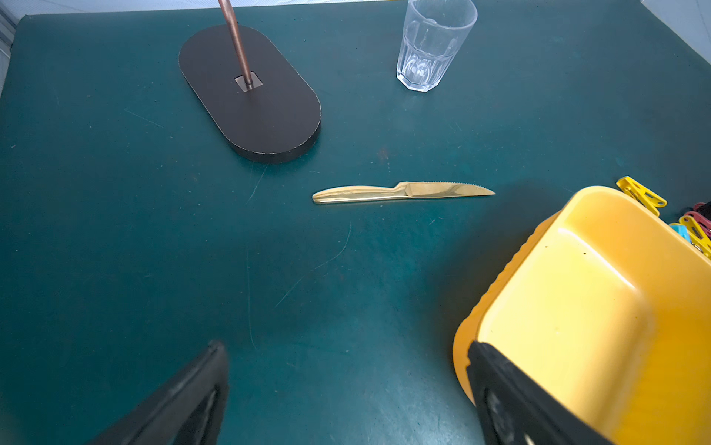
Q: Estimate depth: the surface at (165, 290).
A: 22.3 centimeters
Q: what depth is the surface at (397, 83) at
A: 35.8 centimeters
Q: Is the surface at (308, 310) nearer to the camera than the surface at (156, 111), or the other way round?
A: The surface at (308, 310)
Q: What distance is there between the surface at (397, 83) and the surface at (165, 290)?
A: 36.2 centimeters
